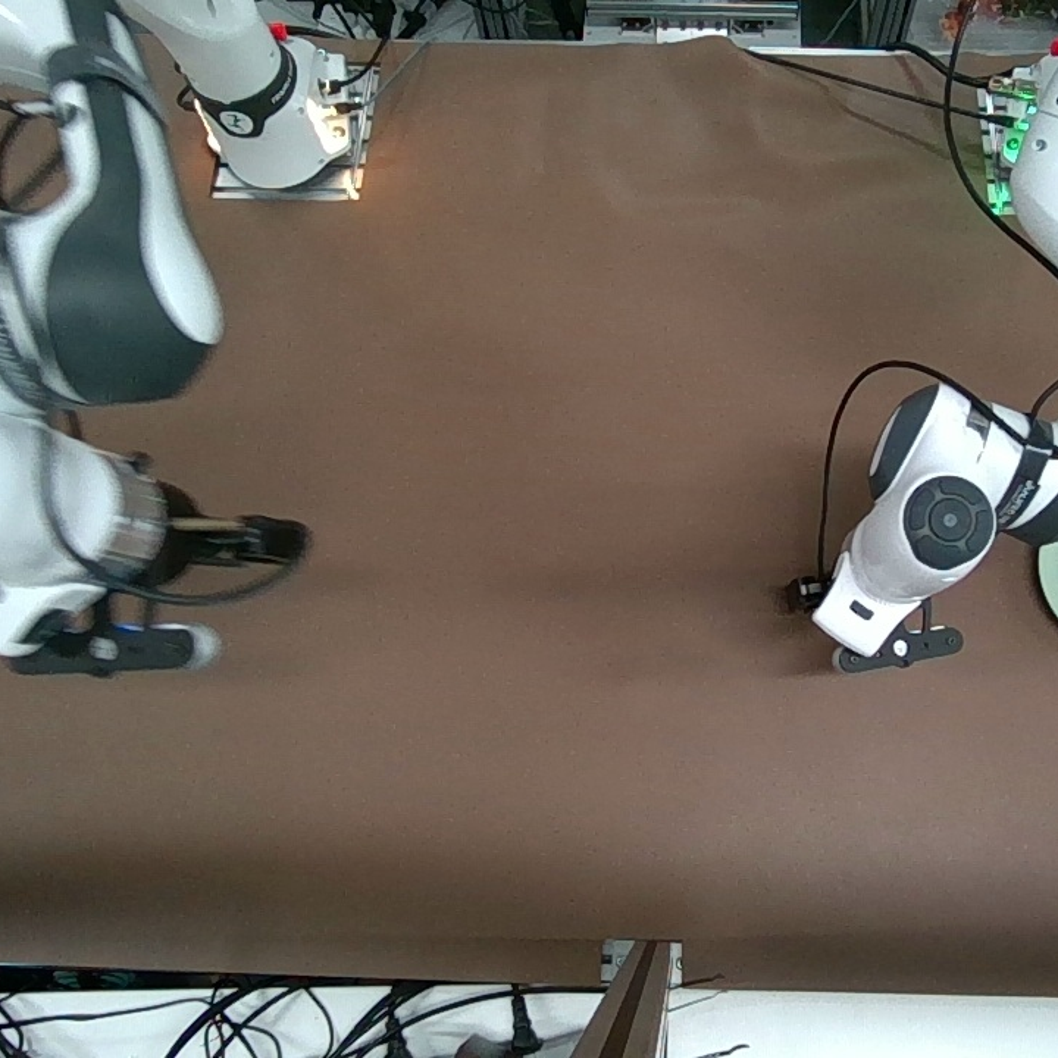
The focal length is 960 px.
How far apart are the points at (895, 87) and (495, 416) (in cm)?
71.3
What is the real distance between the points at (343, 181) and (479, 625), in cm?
64.1
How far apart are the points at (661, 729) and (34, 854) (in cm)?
66.4
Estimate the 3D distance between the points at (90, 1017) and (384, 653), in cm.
44.7
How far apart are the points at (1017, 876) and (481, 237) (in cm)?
98.2
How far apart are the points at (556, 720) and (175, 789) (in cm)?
40.7
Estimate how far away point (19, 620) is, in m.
0.55
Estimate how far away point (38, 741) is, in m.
1.03
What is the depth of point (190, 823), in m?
1.00
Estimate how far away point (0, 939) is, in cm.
96.7
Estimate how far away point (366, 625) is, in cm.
107.2
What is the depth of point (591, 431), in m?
1.15
